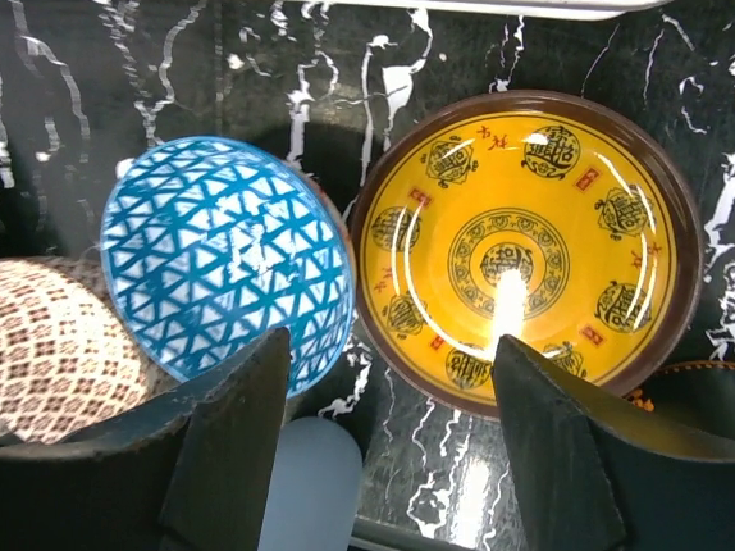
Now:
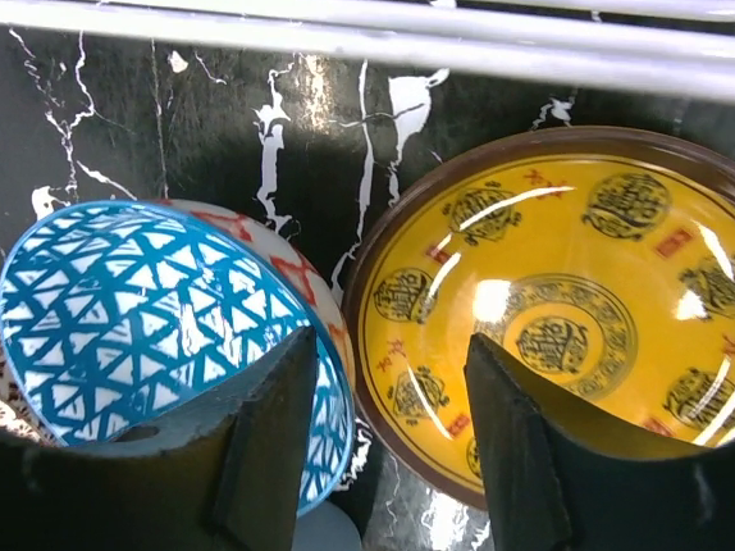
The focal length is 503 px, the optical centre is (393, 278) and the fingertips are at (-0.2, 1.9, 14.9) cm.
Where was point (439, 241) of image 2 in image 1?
[420, 185]
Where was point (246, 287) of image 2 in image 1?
[277, 228]
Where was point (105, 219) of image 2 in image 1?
[186, 157]
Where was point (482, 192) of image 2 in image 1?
[448, 145]
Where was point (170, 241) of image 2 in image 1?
[224, 189]
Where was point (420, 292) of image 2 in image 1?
[407, 227]
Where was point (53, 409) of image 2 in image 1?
[132, 309]
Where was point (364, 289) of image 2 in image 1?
[364, 222]
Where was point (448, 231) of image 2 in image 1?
[426, 176]
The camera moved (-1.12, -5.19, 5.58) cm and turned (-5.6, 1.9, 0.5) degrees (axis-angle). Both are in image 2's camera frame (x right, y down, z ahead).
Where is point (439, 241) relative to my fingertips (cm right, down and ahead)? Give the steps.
Match in image 1: (420, 185)
Lens distortion: small
Without the rotation = (420, 185) rotated by (5.6, -1.9, -0.5) degrees = (403, 133)
Shift in y = 133 − 241 = -108 px
Pixels from centre = 133 − 278 = -145 px
Depth = (focal length × move down − pixels from centre × move ahead) / shift = (503 × (-5.19) − (-145) × 5.58) / (-108) = (-2610.57 − (-809.1)) / (-108) = -1801.47 / (-108) = 16.7 cm
Right of the camera = (x − centre x) × depth / focal length = (439 − 393) × 16.7 / 503 = 1.5 cm
Down from the camera = (y − centre y) × depth / focal length = (241 − 278) × 16.7 / 503 = -1.2 cm
From the fingertips = (right, down, depth) − fingertips = (1.5, -1.2, 16.7) − (-0.2, 1.9, 14.9) = (1.7, -3.1, 1.8) cm
Is that point where the fingertips would close? no
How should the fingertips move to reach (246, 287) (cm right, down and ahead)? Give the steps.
Match in image 1: (277, 228)
Lens distortion: small
Without the rotation = (277, 228) rotated by (5.6, -1.9, -0.5) degrees = (257, 178)
Shift in y = 178 − 287 = -109 px
Pixels from centre = 178 − 278 = -100 px
Depth = (focal length × move down − pixels from centre × move ahead) / shift = (503 × (-5.19) − (-100) × 5.58) / (-109) = (-2610.57 − (-558)) / (-109) = -2052.57 / (-109) = 18.8 cm
Right of the camera = (x − centre x) × depth / focal length = (246 − 393) × 18.8 / 503 = -5.5 cm
Down from the camera = (y − centre y) × depth / focal length = (287 − 278) × 18.8 / 503 = 0.3 cm
From the fingertips = (right, down, depth) − fingertips = (-5.5, 0.3, 18.8) − (-0.2, 1.9, 14.9) = (-5.3, -1.6, 3.9) cm
Is that point where the fingertips would close? no
